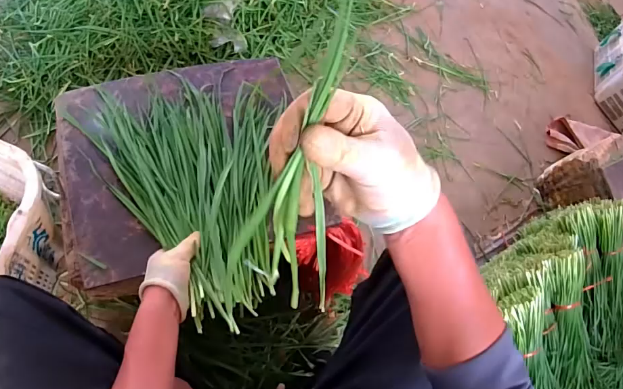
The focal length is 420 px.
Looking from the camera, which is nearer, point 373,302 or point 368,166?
point 368,166

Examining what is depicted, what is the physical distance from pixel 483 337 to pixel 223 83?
0.623m

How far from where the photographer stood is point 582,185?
44.37 inches

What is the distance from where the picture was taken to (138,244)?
591 mm

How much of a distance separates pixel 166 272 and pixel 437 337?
0.354 meters

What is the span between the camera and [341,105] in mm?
277

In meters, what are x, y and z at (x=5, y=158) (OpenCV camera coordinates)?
(-0.459, -0.067, 0.504)

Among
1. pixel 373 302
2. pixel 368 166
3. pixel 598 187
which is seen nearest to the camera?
pixel 368 166

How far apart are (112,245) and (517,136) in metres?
1.357

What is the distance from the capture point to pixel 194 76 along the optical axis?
0.739 m

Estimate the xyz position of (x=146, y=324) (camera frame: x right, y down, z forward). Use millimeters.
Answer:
(-203, 160, 467)

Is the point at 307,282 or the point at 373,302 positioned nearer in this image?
the point at 373,302

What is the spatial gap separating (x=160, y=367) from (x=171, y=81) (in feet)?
1.673

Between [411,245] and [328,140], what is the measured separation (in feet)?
0.430

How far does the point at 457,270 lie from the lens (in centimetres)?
33.6

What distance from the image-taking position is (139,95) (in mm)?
687

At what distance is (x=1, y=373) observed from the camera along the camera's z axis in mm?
342

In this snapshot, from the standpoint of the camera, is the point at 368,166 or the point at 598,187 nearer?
the point at 368,166

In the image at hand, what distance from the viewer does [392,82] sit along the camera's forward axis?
1.242 meters

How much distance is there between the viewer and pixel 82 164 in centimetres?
61.4

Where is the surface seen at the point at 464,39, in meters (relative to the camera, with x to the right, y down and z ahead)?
(0.611, -0.614, 1.483)

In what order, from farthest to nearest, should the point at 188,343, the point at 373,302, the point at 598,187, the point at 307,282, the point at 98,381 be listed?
1. the point at 598,187
2. the point at 307,282
3. the point at 188,343
4. the point at 373,302
5. the point at 98,381

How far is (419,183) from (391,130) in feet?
0.149
